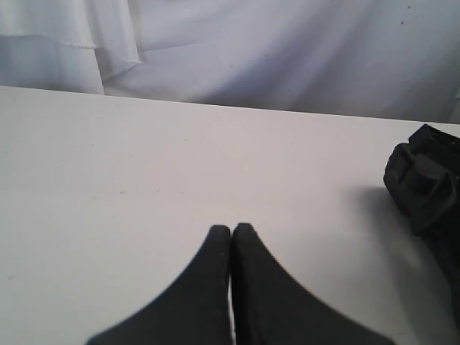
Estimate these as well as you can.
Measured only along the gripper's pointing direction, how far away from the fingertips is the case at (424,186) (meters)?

0.258 m

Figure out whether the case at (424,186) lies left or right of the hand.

right

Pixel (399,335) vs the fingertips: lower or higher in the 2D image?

lower

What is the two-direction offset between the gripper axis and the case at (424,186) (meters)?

0.201 m right / 0.086 m down

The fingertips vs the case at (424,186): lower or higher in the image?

lower

